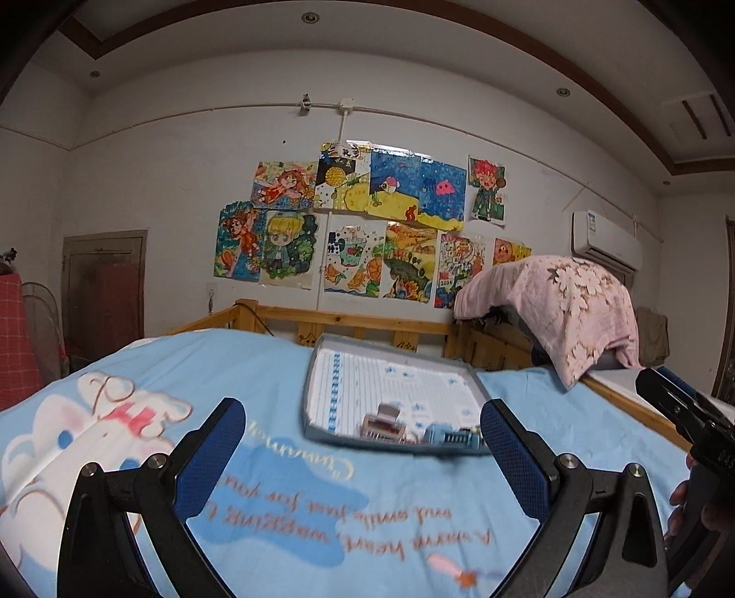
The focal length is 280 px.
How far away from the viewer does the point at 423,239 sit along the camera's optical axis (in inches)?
52.25

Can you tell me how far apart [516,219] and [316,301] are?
1.18m

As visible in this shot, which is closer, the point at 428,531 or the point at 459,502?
the point at 428,531

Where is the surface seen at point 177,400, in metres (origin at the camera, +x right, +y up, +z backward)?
(-0.255, -0.109, -0.317)

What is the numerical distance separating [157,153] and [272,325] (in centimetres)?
125.7

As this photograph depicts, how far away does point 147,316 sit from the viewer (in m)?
1.25

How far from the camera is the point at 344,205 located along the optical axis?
49.70 inches

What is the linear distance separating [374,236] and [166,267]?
1.11 m

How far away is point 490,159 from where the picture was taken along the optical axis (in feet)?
4.20

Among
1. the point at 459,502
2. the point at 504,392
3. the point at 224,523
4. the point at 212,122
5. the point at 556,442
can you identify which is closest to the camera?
the point at 224,523

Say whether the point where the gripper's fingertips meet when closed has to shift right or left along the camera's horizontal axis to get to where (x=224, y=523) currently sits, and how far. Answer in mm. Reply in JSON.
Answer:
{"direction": "left", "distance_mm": 127}

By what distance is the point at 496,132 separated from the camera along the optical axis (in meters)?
1.25

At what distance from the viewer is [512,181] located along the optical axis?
1313 millimetres

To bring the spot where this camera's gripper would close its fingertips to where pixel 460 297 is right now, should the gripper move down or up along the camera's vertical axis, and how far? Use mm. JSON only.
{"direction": "up", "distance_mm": 145}

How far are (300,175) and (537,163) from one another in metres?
1.40

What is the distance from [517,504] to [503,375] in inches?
16.77

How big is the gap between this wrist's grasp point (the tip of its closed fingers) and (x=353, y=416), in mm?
327

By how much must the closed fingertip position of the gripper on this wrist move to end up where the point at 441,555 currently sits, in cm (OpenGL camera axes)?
(7.5, -19.2, -6.7)

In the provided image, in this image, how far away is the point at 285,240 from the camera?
1.26m

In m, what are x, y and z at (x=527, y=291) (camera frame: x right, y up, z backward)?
(0.520, 0.094, -0.790)

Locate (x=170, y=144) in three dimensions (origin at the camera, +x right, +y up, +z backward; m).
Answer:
(-1.092, 0.998, -1.090)

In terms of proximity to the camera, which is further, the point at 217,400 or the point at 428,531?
the point at 217,400

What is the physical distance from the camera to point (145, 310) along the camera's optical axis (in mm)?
1247

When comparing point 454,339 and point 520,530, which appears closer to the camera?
point 520,530

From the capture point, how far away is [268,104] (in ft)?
3.67

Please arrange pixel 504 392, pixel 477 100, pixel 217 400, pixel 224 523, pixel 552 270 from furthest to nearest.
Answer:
pixel 477 100 > pixel 552 270 > pixel 504 392 > pixel 217 400 > pixel 224 523

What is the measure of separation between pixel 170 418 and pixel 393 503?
0.29 metres
